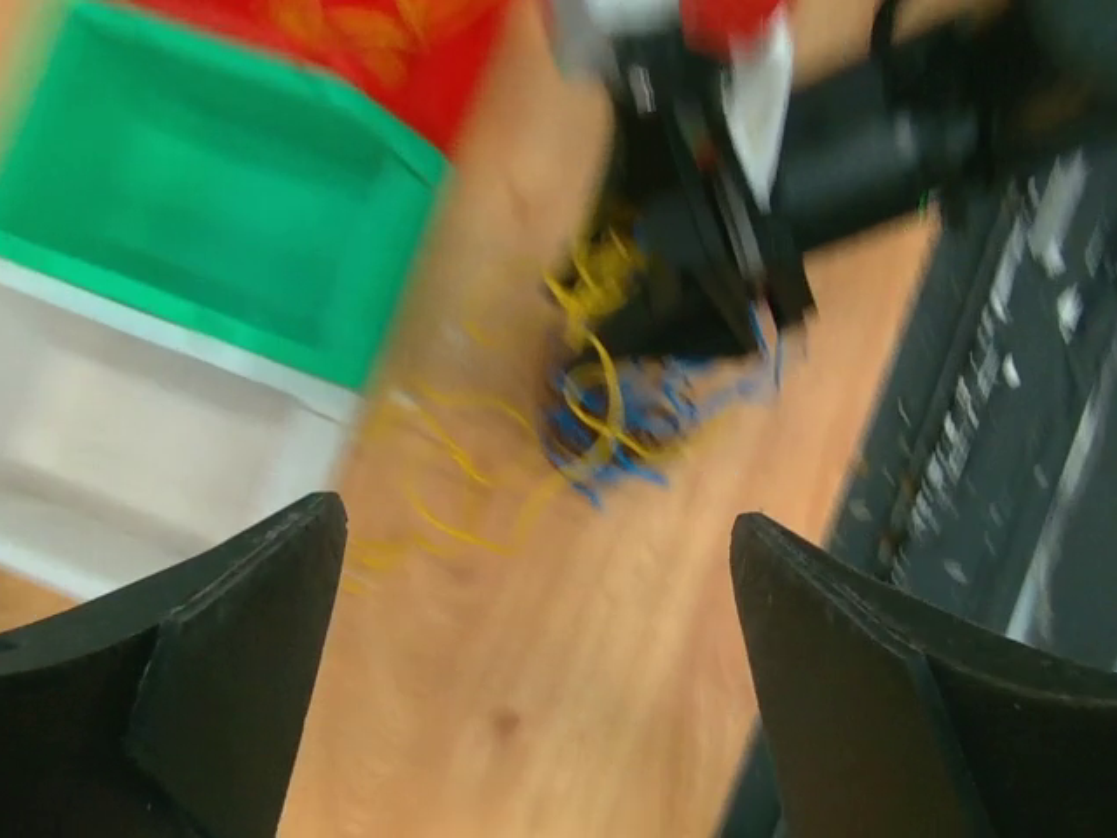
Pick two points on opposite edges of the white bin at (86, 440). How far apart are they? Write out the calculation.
Real span ≈ 11.8 cm
Opposite edges: (48, 584), (148, 317)
Span in the image = sqrt((148 - 48)^2 + (584 - 317)^2) = 285 px
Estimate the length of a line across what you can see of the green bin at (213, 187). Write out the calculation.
Real span ≈ 17.9 cm
Opposite edges: (23, 114), (411, 259)
Span in the image = sqrt((411 - 23)^2 + (259 - 114)^2) = 414 px
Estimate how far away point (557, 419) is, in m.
0.38
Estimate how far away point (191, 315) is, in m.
0.32
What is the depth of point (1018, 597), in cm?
37.0
